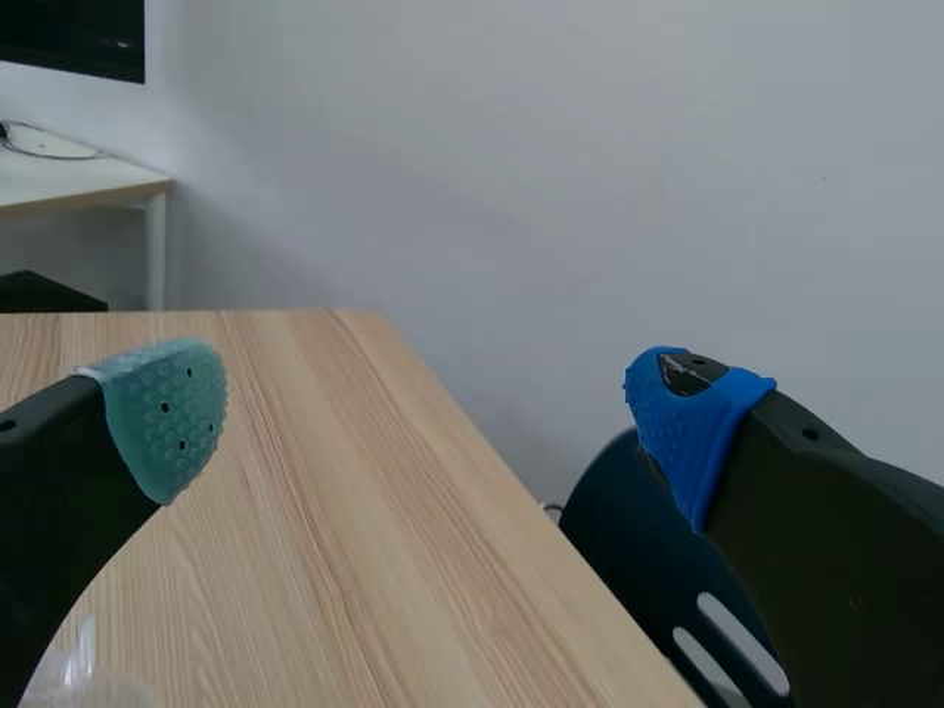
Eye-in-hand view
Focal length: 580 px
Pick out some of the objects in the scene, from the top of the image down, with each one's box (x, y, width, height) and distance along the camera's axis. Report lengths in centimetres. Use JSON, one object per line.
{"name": "white desk", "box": [0, 125, 173, 185], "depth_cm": 100.8}
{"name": "dark blue chair", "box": [559, 429, 235, 279], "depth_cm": 62.9}

